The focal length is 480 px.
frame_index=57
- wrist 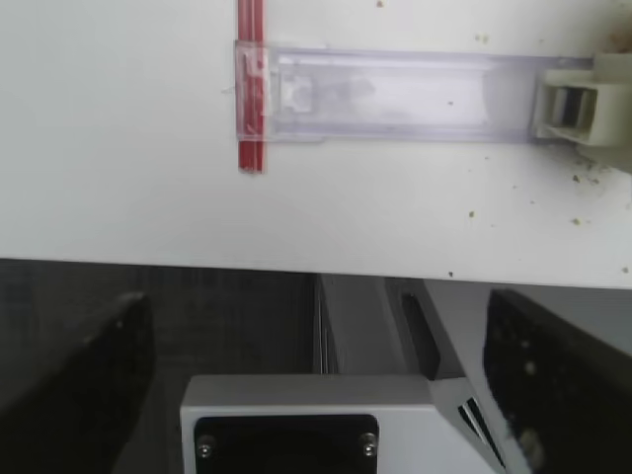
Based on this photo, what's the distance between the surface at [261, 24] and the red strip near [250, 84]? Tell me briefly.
Roughly 23 millimetres in a straight line.
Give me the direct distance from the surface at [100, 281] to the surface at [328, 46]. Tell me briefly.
The distance is about 650 millimetres.
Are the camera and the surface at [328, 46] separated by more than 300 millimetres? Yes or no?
No
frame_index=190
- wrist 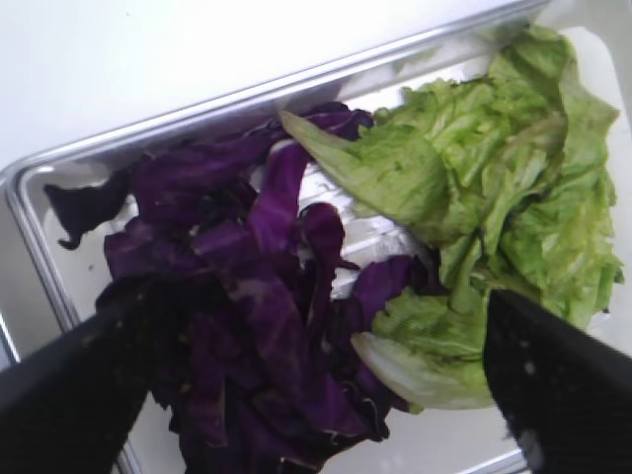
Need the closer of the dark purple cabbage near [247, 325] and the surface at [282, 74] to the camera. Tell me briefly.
The dark purple cabbage near [247, 325], I think.
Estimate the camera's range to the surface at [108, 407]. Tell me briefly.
It's roughly 98 millimetres from the lens.
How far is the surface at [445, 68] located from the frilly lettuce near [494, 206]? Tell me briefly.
58 millimetres or so.
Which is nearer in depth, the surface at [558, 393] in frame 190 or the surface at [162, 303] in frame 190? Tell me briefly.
The surface at [558, 393] in frame 190, I think.
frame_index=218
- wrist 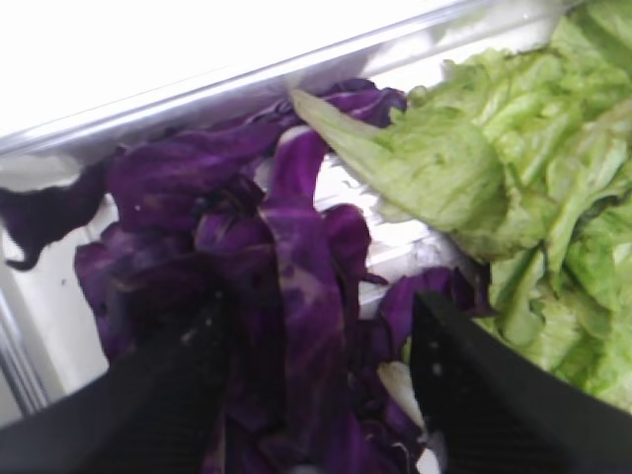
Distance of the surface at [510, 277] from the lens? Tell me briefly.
It's 134 millimetres away.
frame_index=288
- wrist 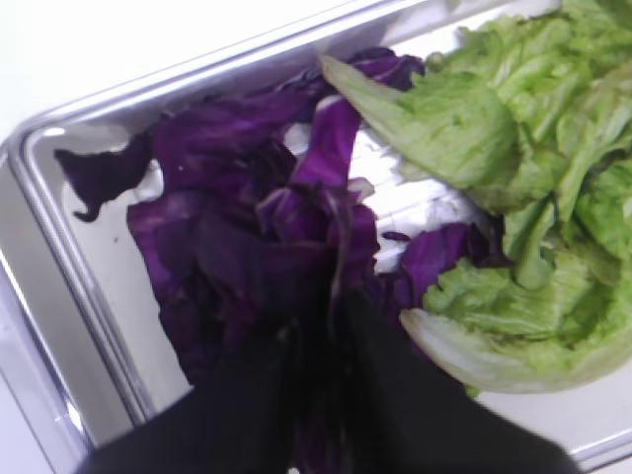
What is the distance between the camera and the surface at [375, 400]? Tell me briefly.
It's 71 millimetres away.
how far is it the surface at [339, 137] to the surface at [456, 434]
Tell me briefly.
Straight line: 100 millimetres.
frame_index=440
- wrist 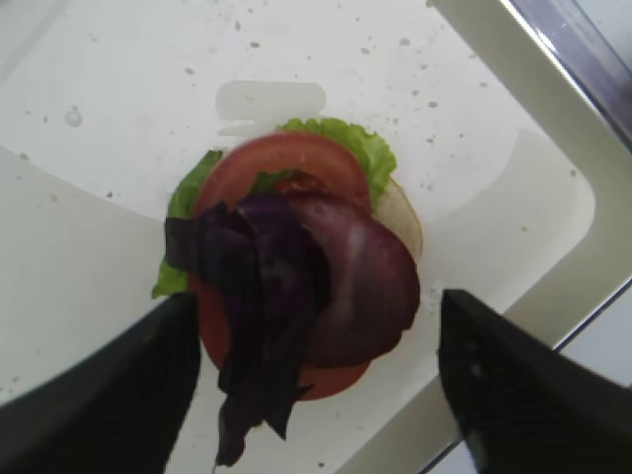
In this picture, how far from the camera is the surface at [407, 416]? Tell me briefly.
That's 205 millimetres.
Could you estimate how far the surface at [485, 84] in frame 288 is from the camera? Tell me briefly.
Somewhere near 145 millimetres.
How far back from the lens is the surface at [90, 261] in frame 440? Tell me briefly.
Looks like 183 millimetres.
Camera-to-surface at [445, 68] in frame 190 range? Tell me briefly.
I'd estimate 184 millimetres.
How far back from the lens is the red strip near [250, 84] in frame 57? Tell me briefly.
The depth is 200 millimetres.
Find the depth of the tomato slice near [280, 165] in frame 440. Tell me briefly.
About 154 millimetres from the camera.
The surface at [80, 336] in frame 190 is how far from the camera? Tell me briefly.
The surface at [80, 336] in frame 190 sits about 94 millimetres away.
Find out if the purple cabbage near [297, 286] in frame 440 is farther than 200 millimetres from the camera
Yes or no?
No
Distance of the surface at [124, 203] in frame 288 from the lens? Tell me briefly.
Depth: 159 millimetres.
